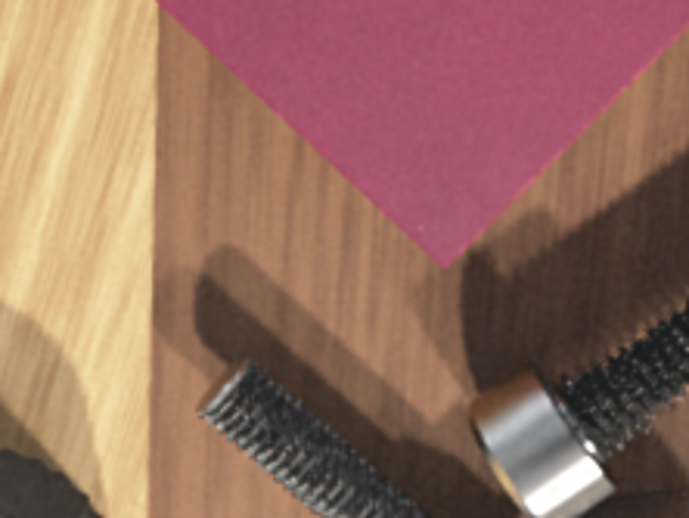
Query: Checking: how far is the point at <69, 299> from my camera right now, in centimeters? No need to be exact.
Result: 29
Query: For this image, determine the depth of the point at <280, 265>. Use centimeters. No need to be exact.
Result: 28
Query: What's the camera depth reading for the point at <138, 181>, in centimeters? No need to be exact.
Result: 28
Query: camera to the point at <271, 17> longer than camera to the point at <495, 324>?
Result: No.
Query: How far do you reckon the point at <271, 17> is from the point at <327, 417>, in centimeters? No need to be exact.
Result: 9
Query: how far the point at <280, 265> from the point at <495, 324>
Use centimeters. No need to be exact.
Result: 5
